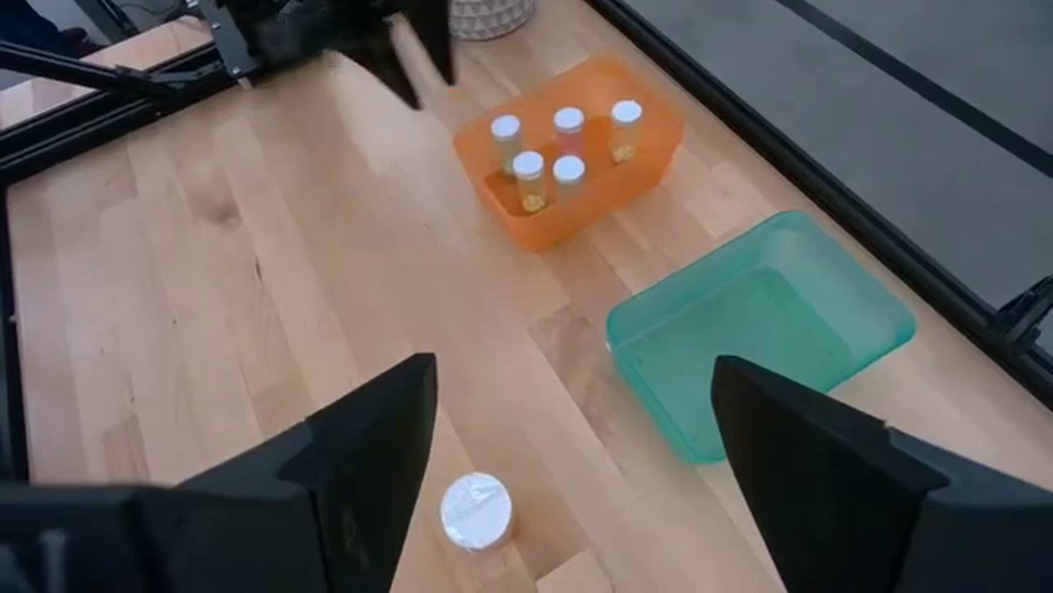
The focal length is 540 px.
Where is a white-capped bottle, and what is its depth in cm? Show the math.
Location: (505, 126)
Edges: (505, 116), (505, 172)
Apparent size = 172 - 116 = 56 px
Physical size: about 5.3 cm
Depth = focal length * physical size / apparent size = 540 * 5.3 / 56 = 51.1 cm
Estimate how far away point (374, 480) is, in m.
0.078
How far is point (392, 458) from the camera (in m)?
0.086
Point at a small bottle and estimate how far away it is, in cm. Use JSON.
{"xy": [627, 112], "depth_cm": 49.6}
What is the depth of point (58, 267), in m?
0.566
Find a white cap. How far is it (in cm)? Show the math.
Location: (477, 501)
Edges: (477, 473), (477, 550)
Apparent size = 550 - 473 = 77 px
Physical size: about 4.6 cm
Depth = focal length * physical size / apparent size = 540 * 4.6 / 77 = 32.3 cm
